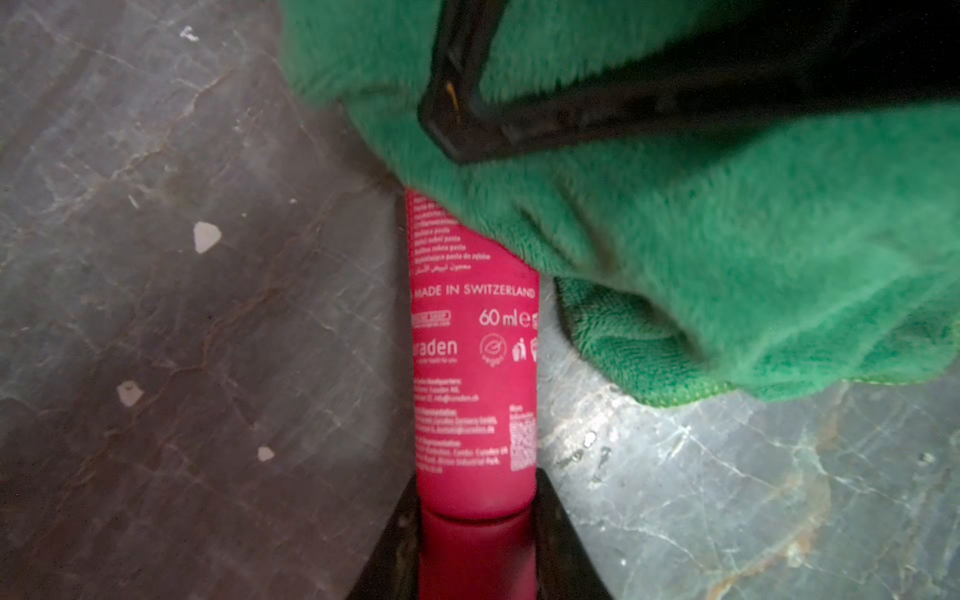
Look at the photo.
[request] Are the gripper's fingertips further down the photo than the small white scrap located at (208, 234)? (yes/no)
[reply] Yes.
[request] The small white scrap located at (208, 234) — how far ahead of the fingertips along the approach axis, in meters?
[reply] 0.037
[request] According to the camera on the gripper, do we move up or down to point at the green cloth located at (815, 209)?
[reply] up
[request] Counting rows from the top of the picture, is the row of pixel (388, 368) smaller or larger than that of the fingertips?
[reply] Smaller.
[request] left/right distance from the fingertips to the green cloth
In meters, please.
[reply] right: 0.051
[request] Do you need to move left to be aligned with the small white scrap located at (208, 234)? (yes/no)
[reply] Yes.
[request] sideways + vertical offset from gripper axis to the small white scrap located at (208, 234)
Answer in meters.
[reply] left: 0.082, then up: 0.058
